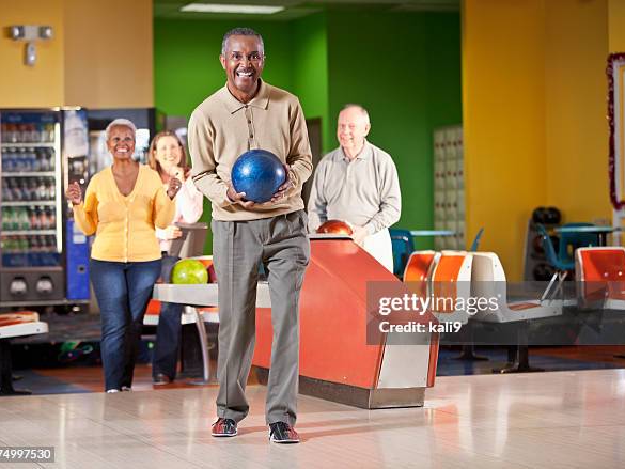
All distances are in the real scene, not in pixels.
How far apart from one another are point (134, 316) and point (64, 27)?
23.0 ft

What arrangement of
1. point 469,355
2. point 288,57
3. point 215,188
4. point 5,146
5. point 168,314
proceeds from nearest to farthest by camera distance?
point 215,188 < point 168,314 < point 469,355 < point 5,146 < point 288,57

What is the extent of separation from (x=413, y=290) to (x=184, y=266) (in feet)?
6.51

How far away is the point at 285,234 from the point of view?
438cm

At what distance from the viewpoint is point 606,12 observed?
13763mm

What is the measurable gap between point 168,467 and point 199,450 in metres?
0.32

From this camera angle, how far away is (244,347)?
4.44 meters

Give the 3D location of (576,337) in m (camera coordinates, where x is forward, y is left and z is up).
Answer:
(8.62, -1.88, -0.73)

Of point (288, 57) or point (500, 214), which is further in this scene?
point (288, 57)

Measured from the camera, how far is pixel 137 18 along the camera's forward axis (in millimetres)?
13336

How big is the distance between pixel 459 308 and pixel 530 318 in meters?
0.50

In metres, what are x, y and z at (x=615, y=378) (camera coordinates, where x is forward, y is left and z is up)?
(6.23, -1.57, -0.74)

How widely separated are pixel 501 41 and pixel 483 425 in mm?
10581

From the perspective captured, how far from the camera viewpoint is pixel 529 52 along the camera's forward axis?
14941 millimetres

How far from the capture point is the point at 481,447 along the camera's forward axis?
4291 millimetres

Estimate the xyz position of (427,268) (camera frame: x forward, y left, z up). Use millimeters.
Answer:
(8081, -773, -229)

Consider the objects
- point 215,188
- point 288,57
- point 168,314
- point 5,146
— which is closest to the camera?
point 215,188

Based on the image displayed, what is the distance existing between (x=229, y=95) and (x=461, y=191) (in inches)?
475

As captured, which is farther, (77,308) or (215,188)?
(77,308)

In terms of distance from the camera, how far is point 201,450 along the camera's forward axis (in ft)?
14.1

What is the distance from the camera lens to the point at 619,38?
1295 centimetres

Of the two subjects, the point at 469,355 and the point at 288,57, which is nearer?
the point at 469,355

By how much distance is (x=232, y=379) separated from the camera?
4436 mm
